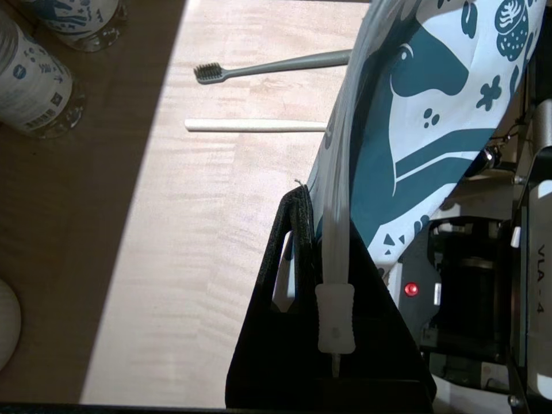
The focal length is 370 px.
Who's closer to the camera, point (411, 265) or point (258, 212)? Point (258, 212).
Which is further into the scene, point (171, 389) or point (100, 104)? Point (100, 104).
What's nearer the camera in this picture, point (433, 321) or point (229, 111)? Point (229, 111).
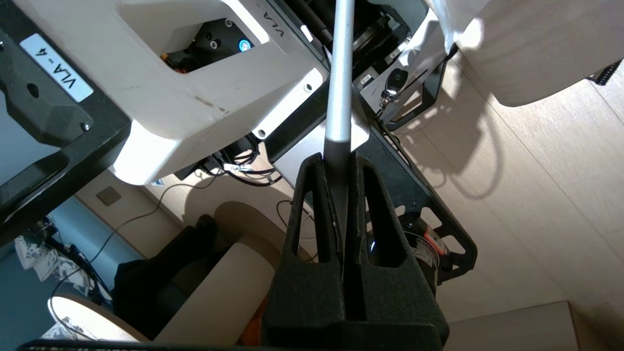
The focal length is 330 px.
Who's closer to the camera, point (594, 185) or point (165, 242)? Point (594, 185).
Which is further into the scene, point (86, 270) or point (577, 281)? Point (86, 270).
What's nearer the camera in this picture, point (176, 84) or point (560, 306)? Point (176, 84).
